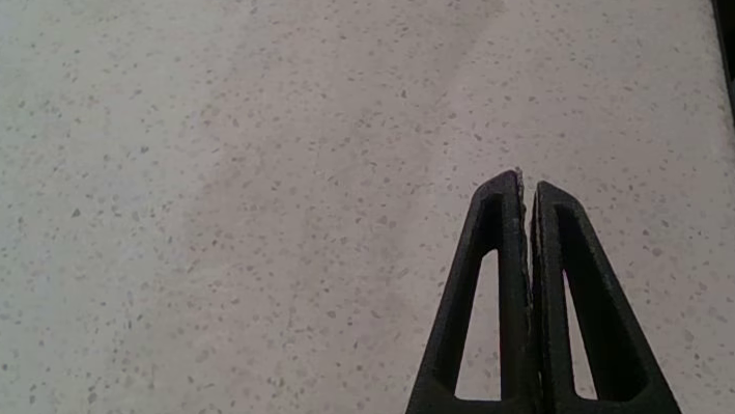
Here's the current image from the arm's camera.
1. How far away does the surface at (193, 111) sit from the point where this was shot?
(a) 12.4 inches
(b) 3.0 inches
(c) 6.1 inches
a
2. Compute the depth of the surface at (437, 271) in camera coordinates.
(a) 10.5 inches
(b) 6.9 inches
a
3. What's the depth to the surface at (77, 42)?
(a) 4.7 inches
(b) 7.9 inches
(c) 2.7 inches
(d) 13.5 inches
d
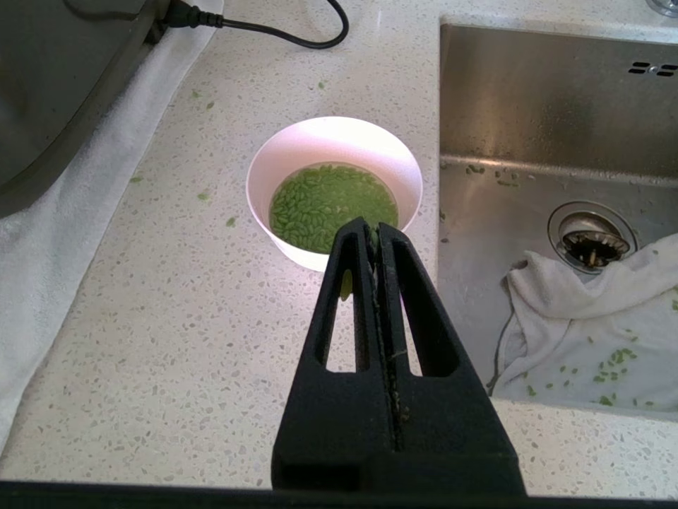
4. How far away does the bowl at (333, 141) sit from the point where this was shot?
(a) 14.2 inches
(b) 42.4 inches
(c) 24.6 inches
a
5. Compute the depth of the surface at (2, 115) in camera coordinates.
(a) 6.9 inches
(b) 10.5 inches
b
6. What's the depth to the surface at (138, 102)?
(a) 4.0 inches
(b) 8.1 inches
(c) 16.4 inches
c
